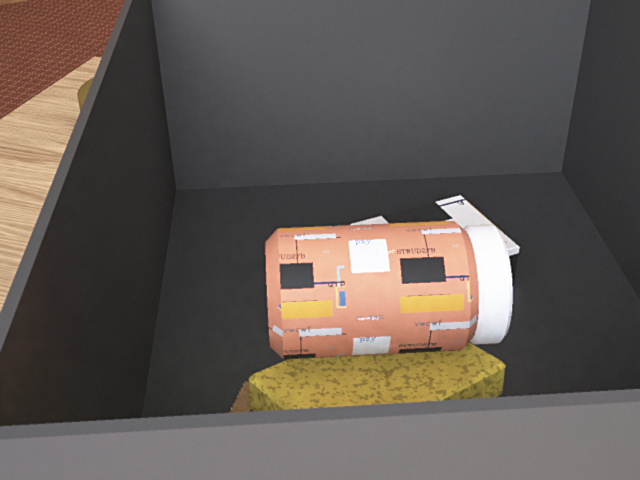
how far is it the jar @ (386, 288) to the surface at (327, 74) That's roughly 0.25 m.
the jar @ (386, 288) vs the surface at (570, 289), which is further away The surface at (570, 289), by depth.
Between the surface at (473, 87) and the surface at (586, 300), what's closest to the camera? Closer: the surface at (586, 300)
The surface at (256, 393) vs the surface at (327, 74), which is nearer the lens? The surface at (256, 393), I think.
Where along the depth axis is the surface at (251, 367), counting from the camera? Maybe 0.46 m.
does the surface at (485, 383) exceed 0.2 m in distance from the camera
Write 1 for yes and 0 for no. 1
